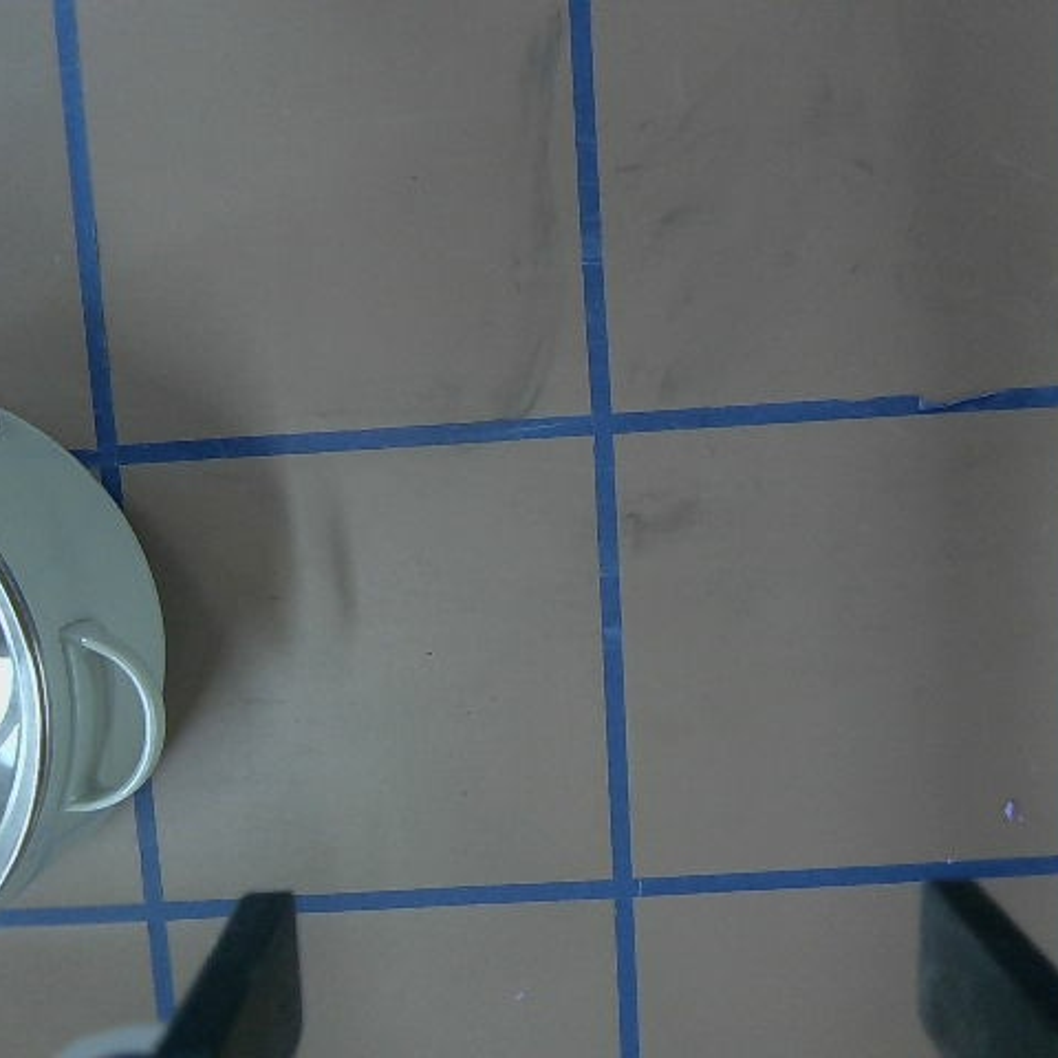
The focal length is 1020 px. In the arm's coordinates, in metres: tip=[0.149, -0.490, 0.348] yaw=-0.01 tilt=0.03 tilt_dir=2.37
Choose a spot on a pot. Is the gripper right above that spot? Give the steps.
Pot: pixel (82, 576)
Spot straight below the gripper: (569, 597)
Gap right in the picture ≈ -0.207 m
Gap up in the picture ≈ 0.022 m
Picture right, in the arm's axes = (cos(yaw), sin(yaw)) = (cos(-0.01), sin(-0.01)) = (1.000, -0.010)
Picture up, in the arm's axes = (-sin(yaw), cos(yaw)) = (0.010, 1.000)
Move = gap right * picture right + gap up * picture up = -0.207 * (1.000, -0.010) + 0.022 * (0.010, 1.000) = (-0.207, 0.024) m
Goal = tip + move = (0.149, -0.490) + (-0.207, 0.024) = (-0.058, -0.466) m
Length of the move = sqrt((-0.207)^2 + 0.024^2) = 0.208 m
Lined up (within 0.02 m)? 0.208 >= 0.02, so no
